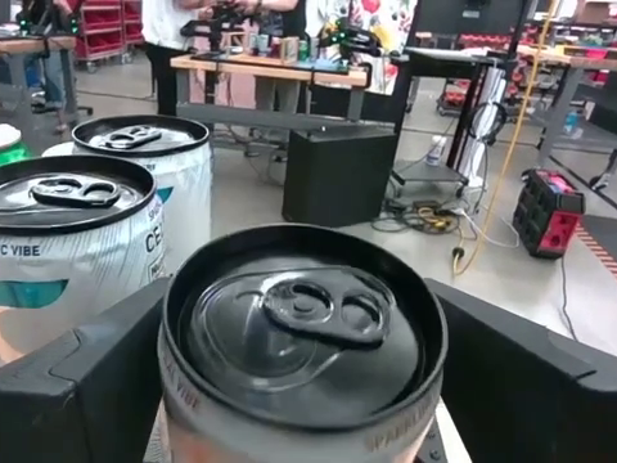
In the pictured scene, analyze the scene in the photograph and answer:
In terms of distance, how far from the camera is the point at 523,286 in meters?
2.233

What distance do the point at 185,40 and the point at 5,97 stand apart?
1310 millimetres

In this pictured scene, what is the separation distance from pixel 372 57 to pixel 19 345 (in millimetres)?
2996

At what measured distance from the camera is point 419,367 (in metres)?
0.082

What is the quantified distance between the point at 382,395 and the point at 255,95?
299.1 centimetres

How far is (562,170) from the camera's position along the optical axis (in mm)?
3803

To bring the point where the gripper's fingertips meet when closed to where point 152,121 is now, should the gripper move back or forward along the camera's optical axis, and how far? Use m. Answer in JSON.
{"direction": "forward", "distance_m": 0.073}

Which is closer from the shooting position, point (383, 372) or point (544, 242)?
point (383, 372)

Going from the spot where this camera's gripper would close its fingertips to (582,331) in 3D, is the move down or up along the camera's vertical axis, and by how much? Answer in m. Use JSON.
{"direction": "down", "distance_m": 0.424}

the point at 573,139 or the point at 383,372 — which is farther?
the point at 573,139

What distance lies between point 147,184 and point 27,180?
0.036 m

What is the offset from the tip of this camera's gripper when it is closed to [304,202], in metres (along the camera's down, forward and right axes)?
(-0.179, 2.235, -0.029)

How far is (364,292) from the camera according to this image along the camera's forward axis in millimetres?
92

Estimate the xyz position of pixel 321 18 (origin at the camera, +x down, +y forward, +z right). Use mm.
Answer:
(-1495, 2933, 92)

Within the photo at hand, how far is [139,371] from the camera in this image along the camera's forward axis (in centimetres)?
7.7

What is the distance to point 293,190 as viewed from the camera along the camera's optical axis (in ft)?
7.877

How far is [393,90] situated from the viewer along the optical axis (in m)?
3.050

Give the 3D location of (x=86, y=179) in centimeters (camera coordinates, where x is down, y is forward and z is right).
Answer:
(-1.6, 12.4, -6.9)

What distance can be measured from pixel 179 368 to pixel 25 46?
335.0cm

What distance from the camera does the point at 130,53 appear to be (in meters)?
6.155

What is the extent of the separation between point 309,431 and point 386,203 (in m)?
2.872

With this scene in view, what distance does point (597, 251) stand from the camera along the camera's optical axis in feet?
8.698

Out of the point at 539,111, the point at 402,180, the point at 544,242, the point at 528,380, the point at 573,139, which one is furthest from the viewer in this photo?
the point at 539,111

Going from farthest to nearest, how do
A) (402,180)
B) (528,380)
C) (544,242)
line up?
1. (402,180)
2. (544,242)
3. (528,380)

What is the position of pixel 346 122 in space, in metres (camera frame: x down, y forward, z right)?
(-0.654, 2.543, 0.223)

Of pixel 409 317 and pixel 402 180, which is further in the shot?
pixel 402 180

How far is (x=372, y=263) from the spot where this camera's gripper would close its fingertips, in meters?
0.020
